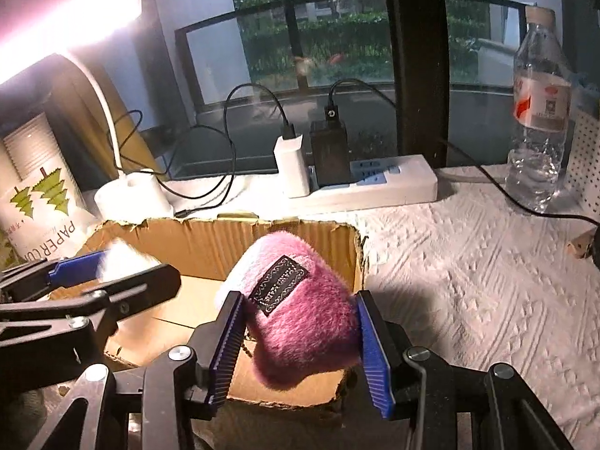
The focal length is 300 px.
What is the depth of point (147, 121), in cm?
44.5
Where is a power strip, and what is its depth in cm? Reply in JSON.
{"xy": [403, 180], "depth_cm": 31.1}
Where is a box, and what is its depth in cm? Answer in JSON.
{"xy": [204, 249], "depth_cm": 24.6}
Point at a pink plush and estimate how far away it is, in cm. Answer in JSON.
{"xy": [310, 333], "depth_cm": 10.2}
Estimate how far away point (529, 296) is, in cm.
18.5
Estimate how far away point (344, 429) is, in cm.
14.7
